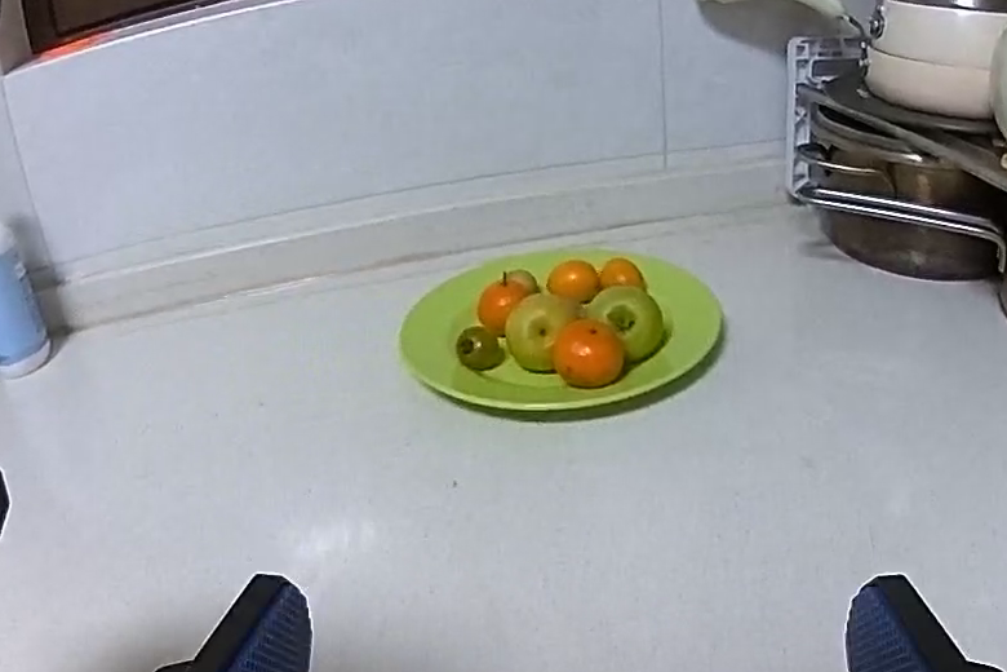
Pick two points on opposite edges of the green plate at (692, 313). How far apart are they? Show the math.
Real size ≈ 21.9 cm
Edge pixels: (399, 346), (722, 318)
Size in the image = sqrt((722 - 399)^2 + (346 - 318)^2) = 324 px
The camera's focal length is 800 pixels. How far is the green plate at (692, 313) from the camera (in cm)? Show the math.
Distance = focal length * real size / size in the image = 800 * 21.9 / 324 = 54.1 cm
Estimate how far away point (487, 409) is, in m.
0.493
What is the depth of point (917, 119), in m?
0.543
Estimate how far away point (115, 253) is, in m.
0.635
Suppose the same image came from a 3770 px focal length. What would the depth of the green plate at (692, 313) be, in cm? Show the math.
Distance = focal length * real size / size in the image = 3770 * 21.9 / 324 = 254.8 cm
